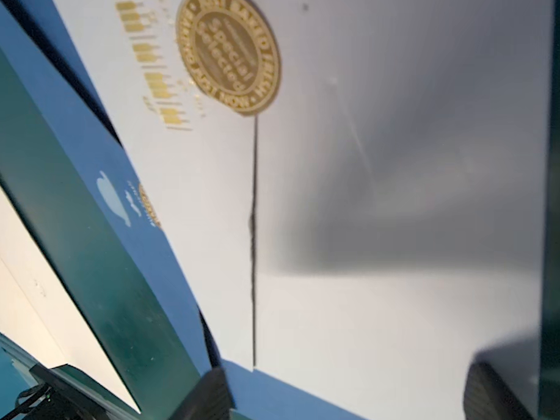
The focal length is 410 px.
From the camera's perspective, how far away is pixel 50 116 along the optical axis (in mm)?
162

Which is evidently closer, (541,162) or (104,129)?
(541,162)

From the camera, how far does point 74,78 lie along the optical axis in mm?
136

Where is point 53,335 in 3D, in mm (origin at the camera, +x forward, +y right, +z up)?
(391, -186, -95)

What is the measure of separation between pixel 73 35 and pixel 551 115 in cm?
12.3

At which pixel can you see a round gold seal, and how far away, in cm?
(226, 50), 8.8 cm

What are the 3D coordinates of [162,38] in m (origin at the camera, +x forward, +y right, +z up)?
(0.099, -0.027, 0.038)

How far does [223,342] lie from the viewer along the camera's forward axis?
0.568ft

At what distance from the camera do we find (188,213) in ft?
0.448

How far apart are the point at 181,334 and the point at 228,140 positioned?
118 millimetres

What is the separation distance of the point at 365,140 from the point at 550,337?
0.167 feet

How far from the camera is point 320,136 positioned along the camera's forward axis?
0.281ft

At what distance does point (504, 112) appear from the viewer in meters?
0.059

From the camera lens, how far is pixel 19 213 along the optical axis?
26.5cm

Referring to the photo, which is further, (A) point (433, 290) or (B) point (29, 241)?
(B) point (29, 241)

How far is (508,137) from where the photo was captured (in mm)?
61

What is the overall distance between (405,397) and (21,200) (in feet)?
0.734

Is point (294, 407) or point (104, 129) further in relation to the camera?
point (294, 407)
